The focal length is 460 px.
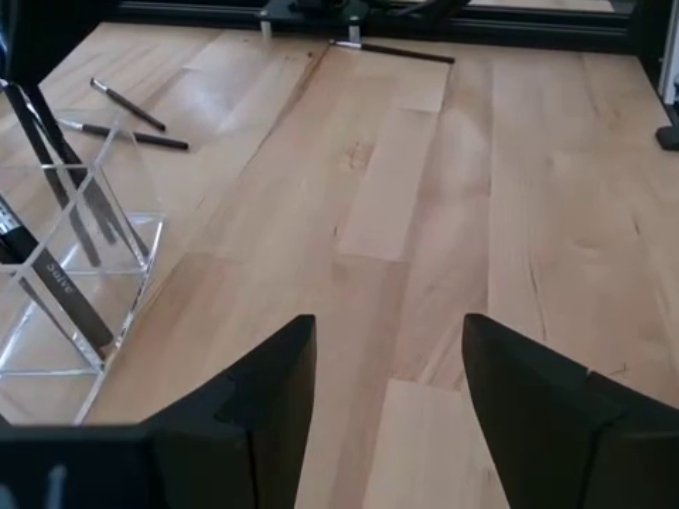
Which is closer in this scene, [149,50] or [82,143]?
[82,143]

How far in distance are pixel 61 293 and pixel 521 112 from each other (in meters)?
0.374

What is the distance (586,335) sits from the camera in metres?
0.235

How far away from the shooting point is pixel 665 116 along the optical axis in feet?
1.277

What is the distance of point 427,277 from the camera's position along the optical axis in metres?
0.268

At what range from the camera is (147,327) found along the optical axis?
25.1 cm

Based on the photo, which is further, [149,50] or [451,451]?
[149,50]

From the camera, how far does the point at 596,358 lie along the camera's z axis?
0.226 metres

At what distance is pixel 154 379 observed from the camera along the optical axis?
22.8cm

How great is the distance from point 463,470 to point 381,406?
4.5 cm

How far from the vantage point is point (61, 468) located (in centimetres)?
3.5

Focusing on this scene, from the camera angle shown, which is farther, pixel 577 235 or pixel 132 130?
pixel 132 130

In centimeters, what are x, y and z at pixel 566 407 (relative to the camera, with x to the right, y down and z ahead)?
(3.2, 2.2, 6.3)

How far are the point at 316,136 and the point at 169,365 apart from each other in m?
0.225

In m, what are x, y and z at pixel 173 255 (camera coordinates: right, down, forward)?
(-0.104, 0.001, 0.290)

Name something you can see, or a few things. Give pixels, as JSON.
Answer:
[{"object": "holder", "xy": [77, 207]}]

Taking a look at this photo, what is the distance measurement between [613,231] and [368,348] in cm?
18.2

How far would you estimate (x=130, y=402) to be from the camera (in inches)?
8.67
